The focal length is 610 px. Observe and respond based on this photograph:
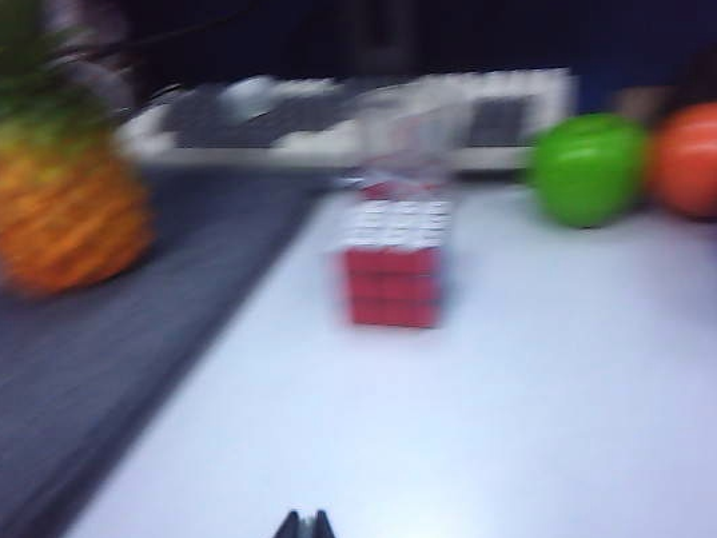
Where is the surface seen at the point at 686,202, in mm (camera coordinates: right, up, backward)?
(218, 44, -405)

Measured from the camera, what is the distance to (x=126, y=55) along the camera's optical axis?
2.140 feet

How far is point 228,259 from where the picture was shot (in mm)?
414

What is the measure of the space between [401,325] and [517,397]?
0.083 m

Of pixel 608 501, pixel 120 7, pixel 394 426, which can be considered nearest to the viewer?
pixel 608 501

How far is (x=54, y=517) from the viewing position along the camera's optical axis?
0.262 m

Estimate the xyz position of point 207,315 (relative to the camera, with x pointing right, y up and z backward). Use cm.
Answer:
(-9.1, -2.8, -36.5)

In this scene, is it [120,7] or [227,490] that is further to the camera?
[120,7]

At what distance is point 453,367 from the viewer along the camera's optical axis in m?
0.331

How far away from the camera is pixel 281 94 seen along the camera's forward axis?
0.615m

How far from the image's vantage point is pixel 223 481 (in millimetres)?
281

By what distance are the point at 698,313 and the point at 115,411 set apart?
323mm

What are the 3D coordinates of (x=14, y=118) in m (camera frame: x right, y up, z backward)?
(-0.193, 0.084, -0.346)

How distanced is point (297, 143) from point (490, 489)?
1.213 ft

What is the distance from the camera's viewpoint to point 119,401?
305 mm

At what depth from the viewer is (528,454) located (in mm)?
276

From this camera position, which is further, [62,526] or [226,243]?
[226,243]

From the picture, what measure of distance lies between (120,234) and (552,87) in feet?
1.246

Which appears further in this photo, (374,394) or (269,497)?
(374,394)

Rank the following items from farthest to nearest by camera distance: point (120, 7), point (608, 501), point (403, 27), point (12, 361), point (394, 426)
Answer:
point (120, 7) → point (403, 27) → point (12, 361) → point (394, 426) → point (608, 501)

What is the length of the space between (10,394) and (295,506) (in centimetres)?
16.5

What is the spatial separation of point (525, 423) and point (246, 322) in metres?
0.182

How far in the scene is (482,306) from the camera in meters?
0.376
